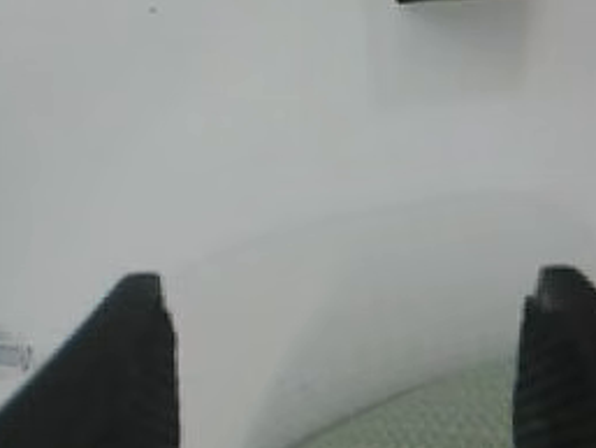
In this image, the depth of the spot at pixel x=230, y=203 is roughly 29cm.
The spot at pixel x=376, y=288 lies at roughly 33cm from the camera.
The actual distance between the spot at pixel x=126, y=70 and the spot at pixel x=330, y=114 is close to 7cm.
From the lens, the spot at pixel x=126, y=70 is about 27cm away.
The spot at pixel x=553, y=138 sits 39cm from the camera.
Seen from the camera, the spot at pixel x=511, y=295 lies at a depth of 37cm.
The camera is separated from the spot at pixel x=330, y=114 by 32cm.
